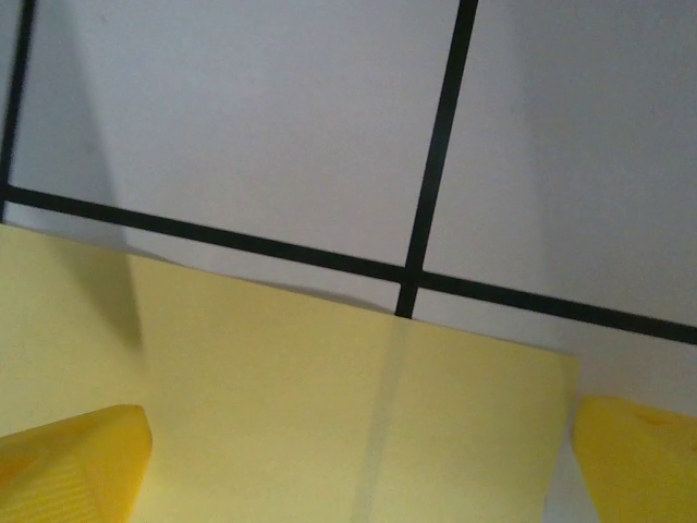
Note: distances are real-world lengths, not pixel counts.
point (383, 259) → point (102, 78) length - 7.8 centimetres
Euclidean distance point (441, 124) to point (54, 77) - 9.1 centimetres
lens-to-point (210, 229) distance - 9.9 centimetres
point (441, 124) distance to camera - 9.4 centimetres
